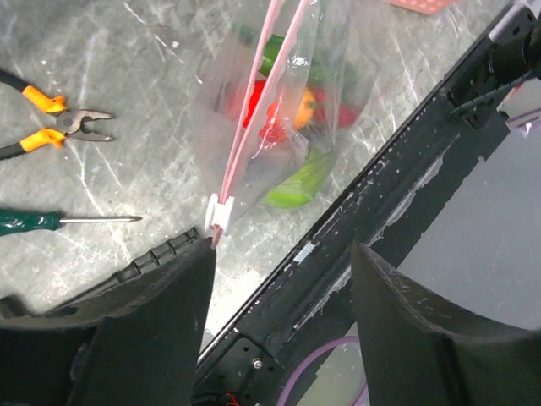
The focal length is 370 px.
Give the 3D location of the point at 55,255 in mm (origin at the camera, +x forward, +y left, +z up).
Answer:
(383, 216, -53)

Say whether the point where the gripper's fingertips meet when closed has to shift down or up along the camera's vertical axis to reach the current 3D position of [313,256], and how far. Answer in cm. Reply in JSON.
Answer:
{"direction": "down", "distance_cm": 4.8}

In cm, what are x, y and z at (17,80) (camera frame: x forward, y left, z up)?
(36.5, 24.0, 11.6)

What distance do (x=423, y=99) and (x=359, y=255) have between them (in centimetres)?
42.2

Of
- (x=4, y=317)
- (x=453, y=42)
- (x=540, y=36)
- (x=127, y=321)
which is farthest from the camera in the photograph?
(x=453, y=42)

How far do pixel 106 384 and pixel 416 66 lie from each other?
1.692 ft

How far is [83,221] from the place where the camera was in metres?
0.385

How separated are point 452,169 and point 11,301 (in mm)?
536

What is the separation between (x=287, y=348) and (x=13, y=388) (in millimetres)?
419

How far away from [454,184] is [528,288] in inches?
8.46

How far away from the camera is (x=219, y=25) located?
0.416 metres

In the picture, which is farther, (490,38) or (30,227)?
(490,38)

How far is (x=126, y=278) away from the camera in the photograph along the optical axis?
15.35 inches

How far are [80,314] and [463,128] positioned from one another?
0.533 m

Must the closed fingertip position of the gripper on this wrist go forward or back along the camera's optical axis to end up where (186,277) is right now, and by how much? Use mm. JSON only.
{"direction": "back", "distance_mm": 42}

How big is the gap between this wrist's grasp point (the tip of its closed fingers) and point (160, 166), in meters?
0.290

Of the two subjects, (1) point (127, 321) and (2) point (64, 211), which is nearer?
(1) point (127, 321)

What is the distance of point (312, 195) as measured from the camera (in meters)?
0.443

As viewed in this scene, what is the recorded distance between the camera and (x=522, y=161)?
0.519 m

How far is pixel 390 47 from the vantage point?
0.467 meters

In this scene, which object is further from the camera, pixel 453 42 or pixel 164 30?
pixel 453 42

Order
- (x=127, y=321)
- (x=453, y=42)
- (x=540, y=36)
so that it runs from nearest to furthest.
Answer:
(x=127, y=321)
(x=540, y=36)
(x=453, y=42)

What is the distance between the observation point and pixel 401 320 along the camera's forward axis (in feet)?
0.241

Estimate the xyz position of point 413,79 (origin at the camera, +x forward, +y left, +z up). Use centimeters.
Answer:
(47.6, -19.3, 16.5)

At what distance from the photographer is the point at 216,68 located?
41.7cm

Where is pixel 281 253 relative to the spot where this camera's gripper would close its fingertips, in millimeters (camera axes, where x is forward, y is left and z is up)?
(289, -9, -42)

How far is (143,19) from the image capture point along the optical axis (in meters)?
0.398
